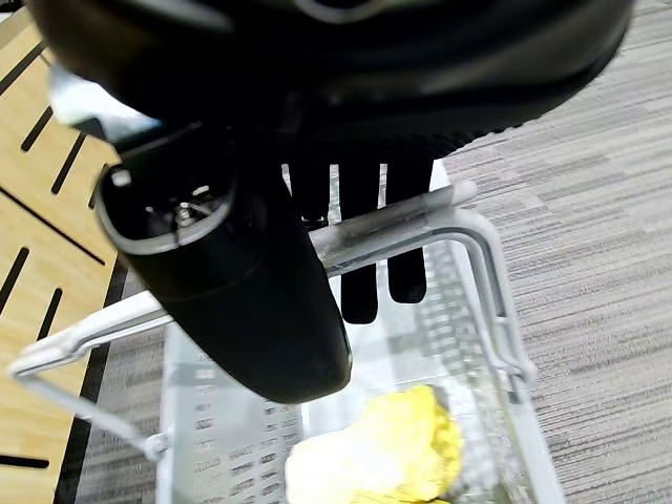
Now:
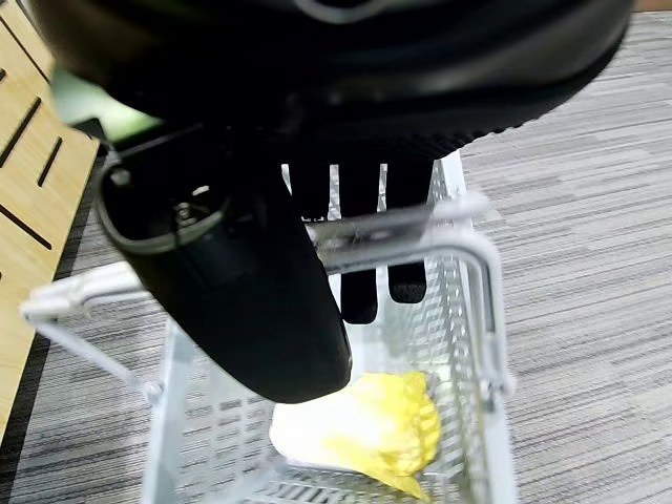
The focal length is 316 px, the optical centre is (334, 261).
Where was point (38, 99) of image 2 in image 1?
hidden
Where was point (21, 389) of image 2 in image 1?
[85, 394]
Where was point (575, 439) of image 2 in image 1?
[637, 436]
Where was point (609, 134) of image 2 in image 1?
[661, 99]
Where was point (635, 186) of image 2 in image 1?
out of view
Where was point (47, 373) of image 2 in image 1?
[107, 378]
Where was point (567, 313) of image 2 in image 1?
[623, 299]
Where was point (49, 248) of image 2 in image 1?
[103, 264]
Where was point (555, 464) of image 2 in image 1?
[615, 464]
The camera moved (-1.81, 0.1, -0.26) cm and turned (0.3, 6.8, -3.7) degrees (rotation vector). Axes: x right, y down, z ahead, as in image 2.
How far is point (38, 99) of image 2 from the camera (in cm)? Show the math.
Match in image 1: hidden, so can't triangulate
Depth by eye ≈ 83.0 cm
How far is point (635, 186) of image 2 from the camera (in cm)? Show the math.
Match in image 1: out of view, so can't triangulate
Depth by eye ≈ 87.1 cm
